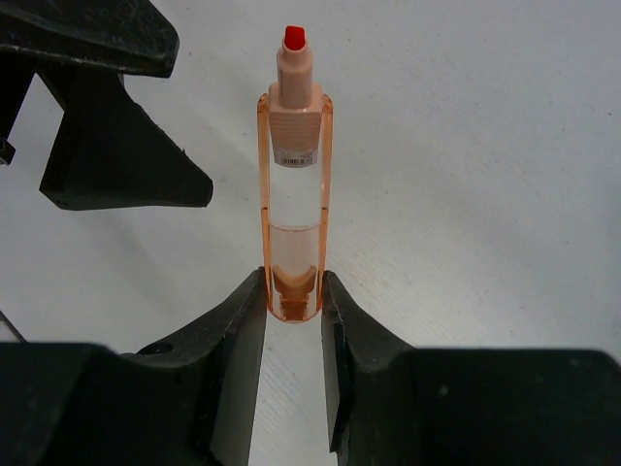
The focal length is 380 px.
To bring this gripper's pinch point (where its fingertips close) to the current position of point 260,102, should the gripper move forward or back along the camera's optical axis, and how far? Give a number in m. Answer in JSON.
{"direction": "back", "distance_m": 0.020}

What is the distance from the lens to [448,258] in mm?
311

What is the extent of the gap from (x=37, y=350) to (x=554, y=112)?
40.2 cm

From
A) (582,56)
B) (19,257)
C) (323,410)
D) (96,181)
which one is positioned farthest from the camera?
(582,56)

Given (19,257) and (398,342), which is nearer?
(398,342)

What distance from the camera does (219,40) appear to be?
0.347 m

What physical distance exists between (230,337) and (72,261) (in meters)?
0.292

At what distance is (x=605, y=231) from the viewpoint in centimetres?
31.4

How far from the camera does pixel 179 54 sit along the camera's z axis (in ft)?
1.133

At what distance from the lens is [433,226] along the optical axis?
31.6cm

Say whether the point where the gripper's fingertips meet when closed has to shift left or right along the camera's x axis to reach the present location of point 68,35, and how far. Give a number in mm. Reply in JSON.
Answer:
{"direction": "left", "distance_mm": 54}

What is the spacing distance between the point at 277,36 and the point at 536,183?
0.263 metres

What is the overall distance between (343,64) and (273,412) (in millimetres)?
301

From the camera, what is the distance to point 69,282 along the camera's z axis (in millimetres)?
310

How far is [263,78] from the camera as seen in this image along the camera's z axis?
34.0 centimetres

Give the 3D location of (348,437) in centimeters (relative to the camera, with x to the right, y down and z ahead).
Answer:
(0.7, 3.7, 7.0)

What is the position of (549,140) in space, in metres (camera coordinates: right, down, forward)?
(0.208, -0.086, 0.328)

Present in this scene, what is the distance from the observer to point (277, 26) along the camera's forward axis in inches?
13.74

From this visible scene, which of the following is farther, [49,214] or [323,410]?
[49,214]

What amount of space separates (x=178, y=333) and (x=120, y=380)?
0.047m

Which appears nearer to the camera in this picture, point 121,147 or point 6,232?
point 121,147

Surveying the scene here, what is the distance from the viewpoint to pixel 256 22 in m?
0.350

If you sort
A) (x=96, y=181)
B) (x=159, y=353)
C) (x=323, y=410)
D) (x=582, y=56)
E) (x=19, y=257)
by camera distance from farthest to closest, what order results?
(x=582, y=56) > (x=19, y=257) > (x=323, y=410) > (x=96, y=181) > (x=159, y=353)

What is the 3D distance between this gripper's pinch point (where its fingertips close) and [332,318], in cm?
5.4

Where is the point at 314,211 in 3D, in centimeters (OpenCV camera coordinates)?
(0.1, -1.0, 13.6)

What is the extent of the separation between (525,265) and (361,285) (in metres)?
0.136

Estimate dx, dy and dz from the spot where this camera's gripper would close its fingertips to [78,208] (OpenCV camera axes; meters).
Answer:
(-0.109, -0.032, 0.038)
